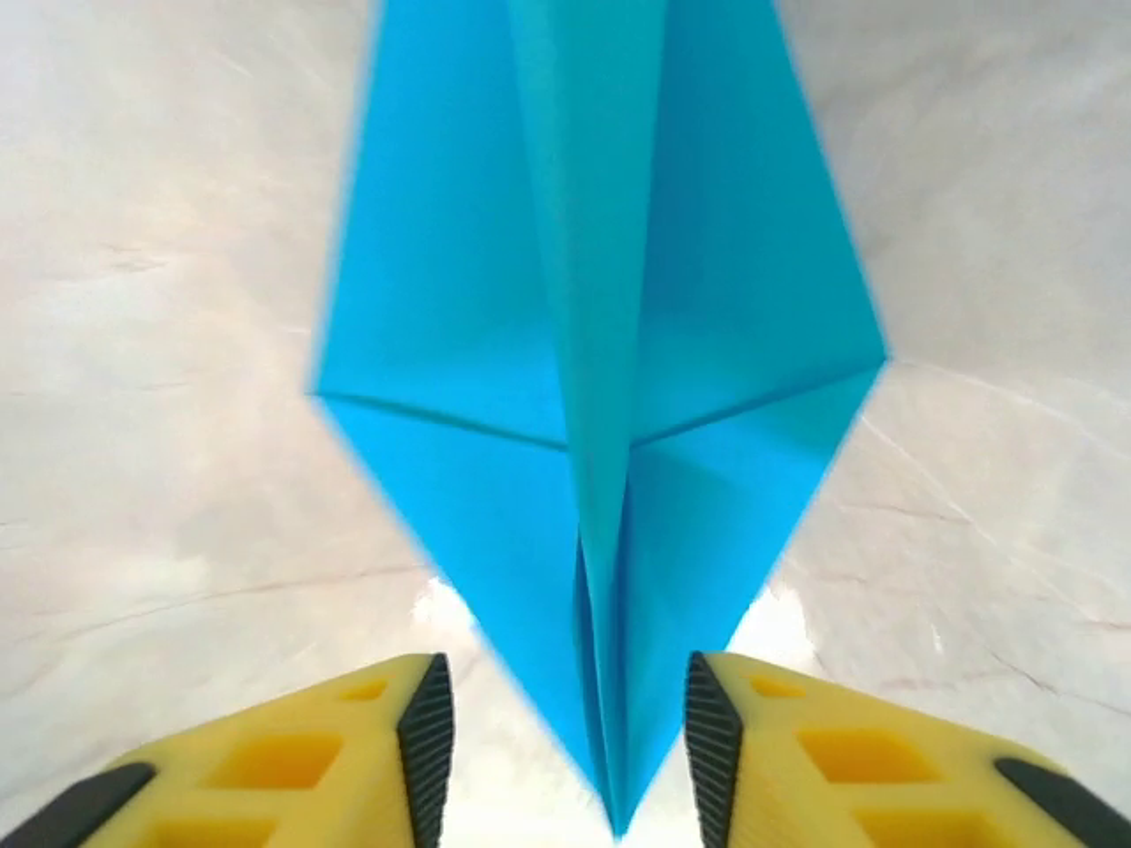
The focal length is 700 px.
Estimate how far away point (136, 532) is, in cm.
17.3
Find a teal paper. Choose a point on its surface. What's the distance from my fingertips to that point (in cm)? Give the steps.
Where the fingertips would meet: at (568, 688), depth ≈ 9.3 cm
Teal paper: at (665, 290), depth ≈ 13.3 cm
Forward = object depth - fingertip depth = 13.3 - 9.3 = 4.0 cm
Right of the fingertips ≈ 1.9 cm
Down from the fingertips ≈ -6.1 cm
Total distance = √(forward² + right² + down²) = √(4.0² + 1.9² + (-6.1)²) = 7.5 cm
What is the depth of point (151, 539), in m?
0.17
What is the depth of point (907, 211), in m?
0.13
